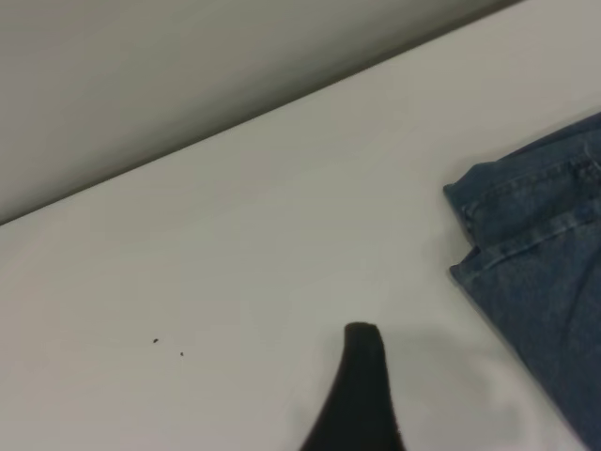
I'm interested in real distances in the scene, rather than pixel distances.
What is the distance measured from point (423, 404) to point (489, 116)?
0.21 meters

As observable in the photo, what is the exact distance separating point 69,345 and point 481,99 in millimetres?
365

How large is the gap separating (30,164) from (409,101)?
1.083ft

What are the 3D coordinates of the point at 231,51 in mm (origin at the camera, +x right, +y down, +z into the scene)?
(-62, -148, 473)

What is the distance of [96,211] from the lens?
0.49m

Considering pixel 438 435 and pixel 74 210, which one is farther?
pixel 74 210

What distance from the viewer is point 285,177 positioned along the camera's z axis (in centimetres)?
45.8

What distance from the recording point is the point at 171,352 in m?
0.43

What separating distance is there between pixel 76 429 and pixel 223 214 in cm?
18.9

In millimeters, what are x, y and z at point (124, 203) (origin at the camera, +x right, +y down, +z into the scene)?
(-155, -24, 490)

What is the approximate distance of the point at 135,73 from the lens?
1.501ft

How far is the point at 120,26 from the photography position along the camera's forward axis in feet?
1.33

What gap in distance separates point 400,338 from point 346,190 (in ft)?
0.40

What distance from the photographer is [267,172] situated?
18.32 inches

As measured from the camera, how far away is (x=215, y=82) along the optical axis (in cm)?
50.1

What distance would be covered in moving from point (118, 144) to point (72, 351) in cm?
19.3

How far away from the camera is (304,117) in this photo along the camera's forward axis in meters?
0.48

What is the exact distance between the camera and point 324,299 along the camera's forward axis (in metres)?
0.41

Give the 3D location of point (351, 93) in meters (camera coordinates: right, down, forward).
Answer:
(0.037, -0.114, 0.471)

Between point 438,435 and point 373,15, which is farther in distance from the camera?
point 373,15
